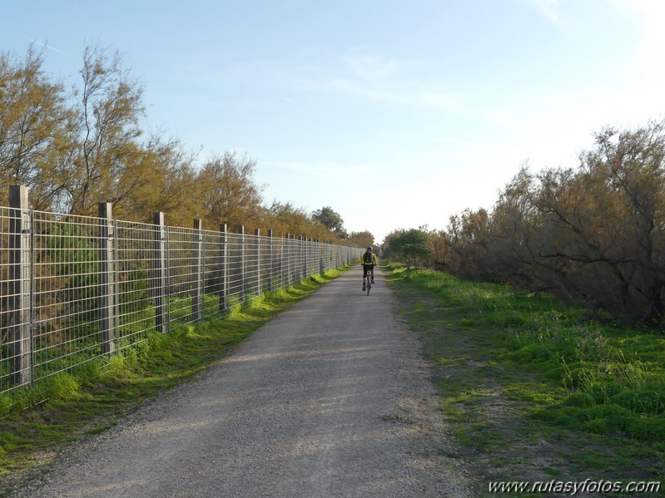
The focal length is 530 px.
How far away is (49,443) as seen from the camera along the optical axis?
4965 mm

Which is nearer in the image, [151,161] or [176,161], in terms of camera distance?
[151,161]

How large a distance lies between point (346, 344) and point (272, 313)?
6.26m

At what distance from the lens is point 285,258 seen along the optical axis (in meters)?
23.3

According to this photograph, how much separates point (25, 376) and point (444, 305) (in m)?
12.6

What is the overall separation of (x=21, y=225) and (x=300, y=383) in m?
3.80

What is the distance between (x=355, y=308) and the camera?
52.3ft

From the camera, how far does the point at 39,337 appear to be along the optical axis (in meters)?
6.47

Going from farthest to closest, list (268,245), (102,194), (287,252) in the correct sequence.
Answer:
(287,252) → (268,245) → (102,194)

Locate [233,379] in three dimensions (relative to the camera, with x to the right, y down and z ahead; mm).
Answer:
(-1352, 1784, 7227)

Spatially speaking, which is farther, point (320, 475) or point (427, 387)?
point (427, 387)

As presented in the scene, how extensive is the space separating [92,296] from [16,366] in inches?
67.5

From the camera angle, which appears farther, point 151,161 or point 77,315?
point 151,161

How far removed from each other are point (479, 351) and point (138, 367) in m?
5.65

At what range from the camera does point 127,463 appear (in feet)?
14.3

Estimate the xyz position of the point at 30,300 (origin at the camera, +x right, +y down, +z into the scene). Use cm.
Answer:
(-342, 58, 600)

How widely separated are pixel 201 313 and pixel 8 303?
6581 mm

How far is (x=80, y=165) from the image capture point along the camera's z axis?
1494 cm

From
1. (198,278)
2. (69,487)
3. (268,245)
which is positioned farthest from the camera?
(268,245)

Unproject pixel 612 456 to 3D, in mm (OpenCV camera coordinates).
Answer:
(2316, 1711, 4371)

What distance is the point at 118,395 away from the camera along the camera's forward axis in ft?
22.2

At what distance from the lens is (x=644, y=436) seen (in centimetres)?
474

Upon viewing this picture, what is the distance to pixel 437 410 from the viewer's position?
19.0ft
